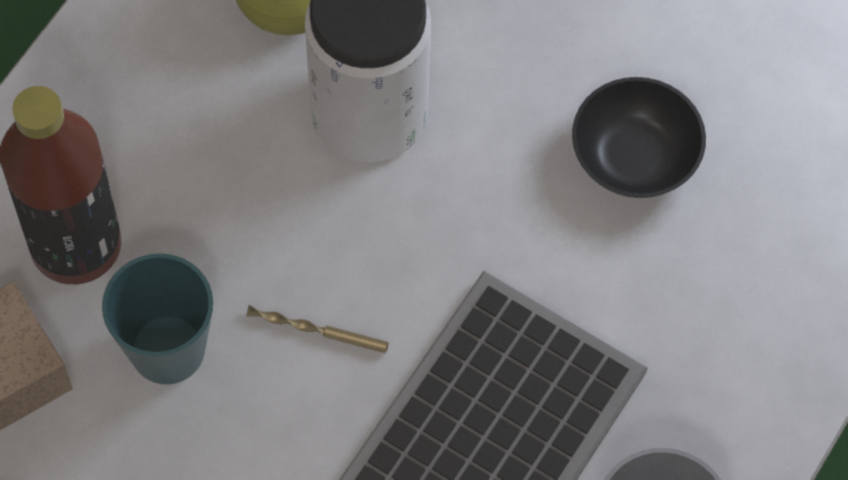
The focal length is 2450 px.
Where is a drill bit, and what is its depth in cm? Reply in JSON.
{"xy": [323, 330], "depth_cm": 165.3}
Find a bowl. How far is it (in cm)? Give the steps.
Pixel: (639, 137)
Edge pixels: (572, 137), (705, 137)
Apparent size = 705 - 572 = 133 px
Actual size ≈ 9.2 cm
Depth = focal length * actual size / apparent size = 2450 * 9.2 / 133 = 169.5 cm
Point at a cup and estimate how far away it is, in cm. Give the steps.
Pixel: (160, 315)
Edge pixels: (127, 263), (200, 364)
Apparent size = sqrt((200 - 127)^2 + (364 - 263)^2) = 125 px
Actual size ≈ 8.5 cm
Depth = focal length * actual size / apparent size = 2450 * 8.5 / 125 = 166.6 cm
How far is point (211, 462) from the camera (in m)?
1.62
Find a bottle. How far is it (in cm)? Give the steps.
Pixel: (60, 189)
Edge pixels: (12, 199), (105, 170)
Apparent size = sqrt((105 - 12)^2 + (199 - 170)^2) = 97 px
Actual size ≈ 6.2 cm
Depth = focal length * actual size / apparent size = 2450 * 6.2 / 97 = 156.6 cm
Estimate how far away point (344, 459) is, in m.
1.62
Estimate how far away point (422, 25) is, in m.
1.59
